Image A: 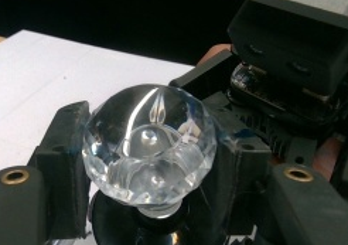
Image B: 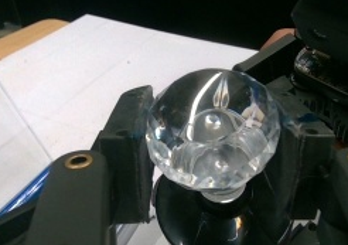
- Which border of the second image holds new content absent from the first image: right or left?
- left
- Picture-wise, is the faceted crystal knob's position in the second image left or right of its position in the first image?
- right
